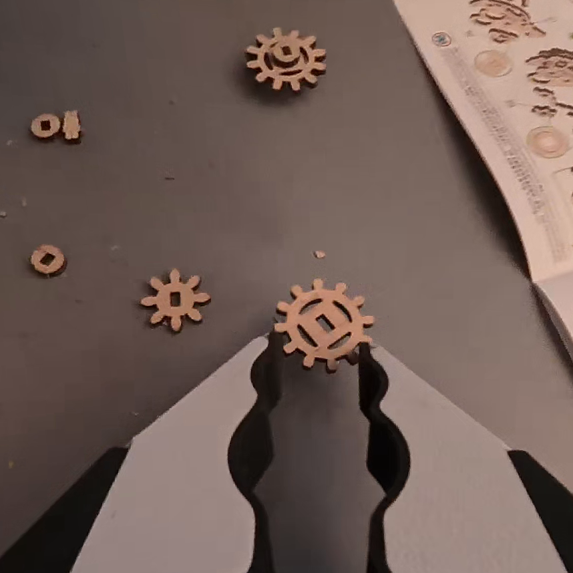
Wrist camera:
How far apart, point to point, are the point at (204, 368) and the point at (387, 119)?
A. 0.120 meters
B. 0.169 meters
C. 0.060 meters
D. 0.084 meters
A. 0.120 meters
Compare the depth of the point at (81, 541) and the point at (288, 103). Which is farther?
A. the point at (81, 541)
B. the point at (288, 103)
B. the point at (288, 103)
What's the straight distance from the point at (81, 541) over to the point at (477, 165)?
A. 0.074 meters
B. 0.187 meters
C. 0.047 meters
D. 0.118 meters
B. 0.187 meters
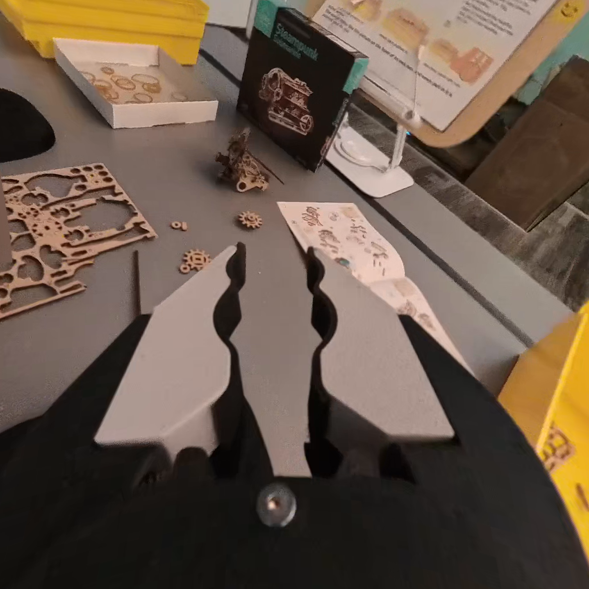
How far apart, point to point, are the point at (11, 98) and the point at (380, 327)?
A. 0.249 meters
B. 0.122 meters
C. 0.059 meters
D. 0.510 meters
D. 0.510 meters
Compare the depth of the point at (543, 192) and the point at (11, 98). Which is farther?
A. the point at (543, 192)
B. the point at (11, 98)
A. the point at (543, 192)
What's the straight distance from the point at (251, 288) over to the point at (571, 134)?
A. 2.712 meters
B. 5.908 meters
A. 2.712 meters
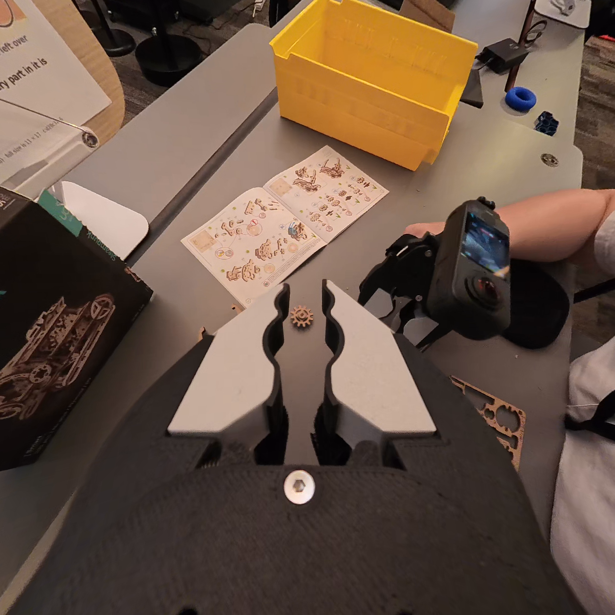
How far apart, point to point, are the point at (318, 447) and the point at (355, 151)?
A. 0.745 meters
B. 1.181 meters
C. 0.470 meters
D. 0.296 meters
C. 0.470 meters
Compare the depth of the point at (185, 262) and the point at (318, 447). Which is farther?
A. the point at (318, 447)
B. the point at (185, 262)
B. the point at (185, 262)
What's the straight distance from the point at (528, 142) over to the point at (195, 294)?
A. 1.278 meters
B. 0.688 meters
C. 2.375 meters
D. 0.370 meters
B. 0.688 meters
